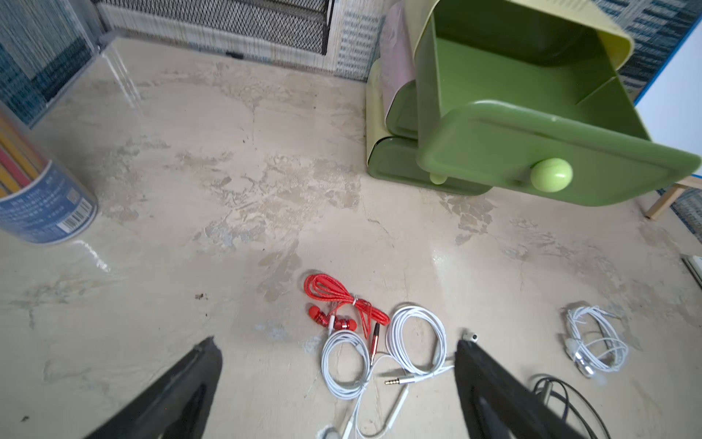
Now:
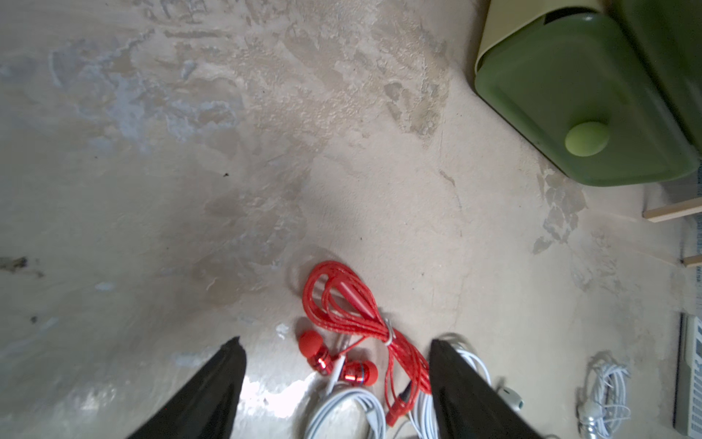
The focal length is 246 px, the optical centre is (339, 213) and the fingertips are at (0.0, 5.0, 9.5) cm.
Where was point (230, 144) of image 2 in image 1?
[263, 238]
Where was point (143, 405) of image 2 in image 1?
[245, 347]
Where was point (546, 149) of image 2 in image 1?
[435, 187]
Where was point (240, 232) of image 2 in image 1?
[273, 270]
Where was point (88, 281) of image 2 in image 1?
[221, 299]
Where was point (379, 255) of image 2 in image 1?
[343, 266]
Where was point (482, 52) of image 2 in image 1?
[367, 161]
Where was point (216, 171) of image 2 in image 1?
[259, 249]
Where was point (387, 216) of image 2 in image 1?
[343, 247]
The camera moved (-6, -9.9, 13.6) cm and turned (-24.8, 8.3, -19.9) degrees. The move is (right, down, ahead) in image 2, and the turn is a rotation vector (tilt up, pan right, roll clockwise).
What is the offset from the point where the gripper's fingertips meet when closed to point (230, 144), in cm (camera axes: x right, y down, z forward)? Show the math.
In image 1: (263, 238)
Lens distortion: small, but non-square pixels can throw off triangulation
Estimated depth ≈ 11.7 cm
Right of the camera ≈ -5.2 cm
Down from the camera ≈ -3.1 cm
Offset = (right, down, depth) - fingertips = (-5.2, -3.1, 11.7) - (0.0, 5.0, 9.5) = (-5.2, -8.1, 2.2) cm
Between the fingers? no
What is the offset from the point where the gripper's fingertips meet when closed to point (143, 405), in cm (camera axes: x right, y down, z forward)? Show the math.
In image 1: (245, 347)
Lens distortion: small
Corrected for the turn = (245, 347) rotated by (24.8, -8.3, 19.9) degrees = (192, 193)
Disparity in y = 193 - 405 = -212 px
Pixels from centre = 193 - 213 = -20 px
Depth = (focal length × move down - pixels from centre × move ahead) / disparity = (246 × (-9.9) - (-20) × 13.6) / (-212) = (-2435.4 - (-272)) / (-212) = -2163.4 / (-212) = 10.2 cm
Right of the camera ≈ -8.1 cm
Down from the camera ≈ 7.5 cm
Offset = (right, down, depth) - fingertips = (-8.1, 7.5, 10.2) - (0.0, 5.0, 9.5) = (-8.1, 2.5, 0.7) cm
Between the fingers? no
